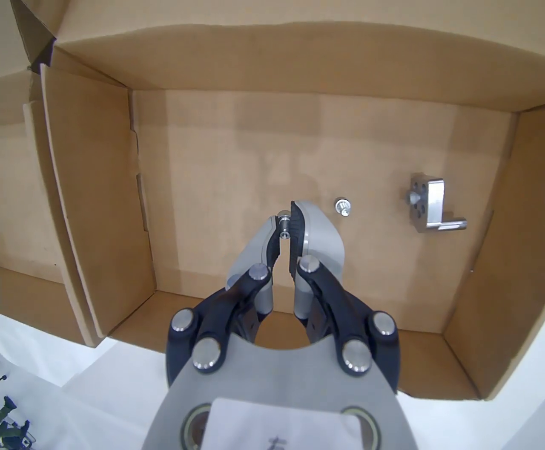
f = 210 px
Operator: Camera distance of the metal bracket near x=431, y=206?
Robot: 13.7 cm.
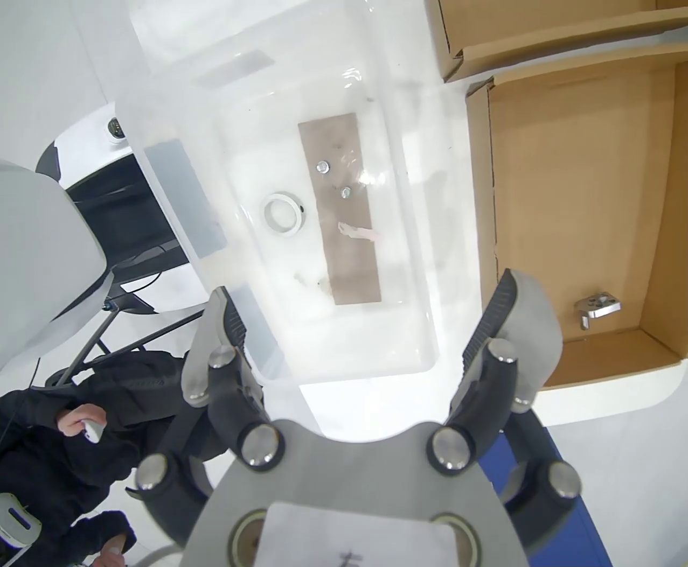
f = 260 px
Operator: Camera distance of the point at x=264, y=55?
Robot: 22.7 cm.
